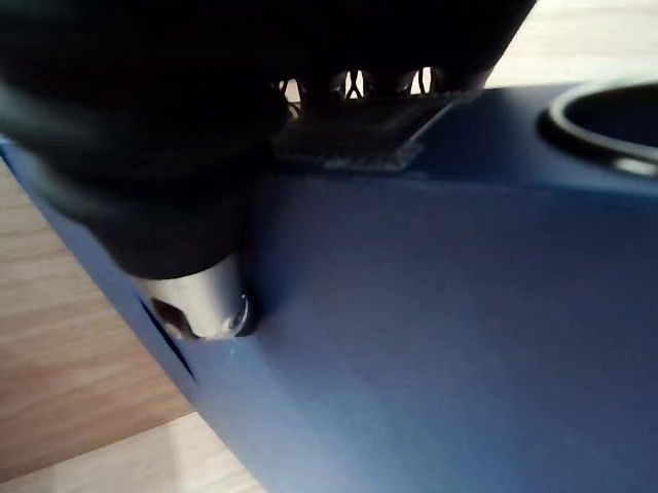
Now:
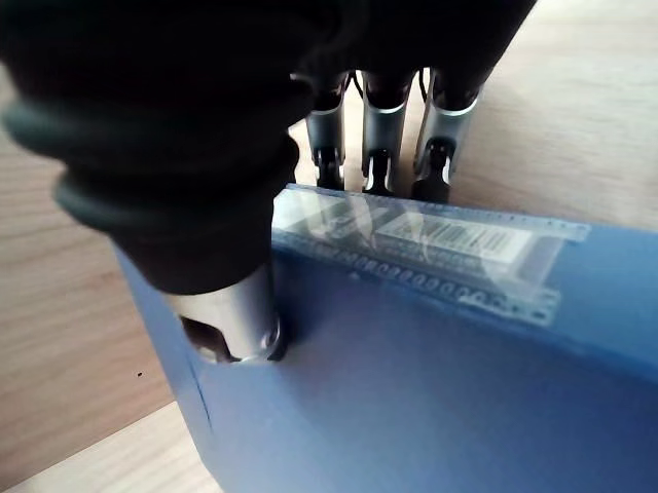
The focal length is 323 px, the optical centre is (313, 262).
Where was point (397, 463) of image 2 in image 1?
out of view
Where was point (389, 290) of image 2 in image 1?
moved
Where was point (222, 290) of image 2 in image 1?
on the gripper
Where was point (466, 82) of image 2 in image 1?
on the gripper
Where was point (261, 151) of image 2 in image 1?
on the gripper
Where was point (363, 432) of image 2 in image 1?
out of view
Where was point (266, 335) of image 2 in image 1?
on the gripper
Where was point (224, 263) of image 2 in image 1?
on the gripper
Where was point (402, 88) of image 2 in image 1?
on the gripper
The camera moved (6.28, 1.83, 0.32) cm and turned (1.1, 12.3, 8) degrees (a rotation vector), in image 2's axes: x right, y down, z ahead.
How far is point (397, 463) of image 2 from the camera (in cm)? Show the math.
Match in image 1: out of view, so can't triangulate
Depth ≈ 9.6 cm
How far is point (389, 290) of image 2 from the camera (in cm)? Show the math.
Match in image 1: it moved, so can't triangulate
Depth ≈ 7.2 cm
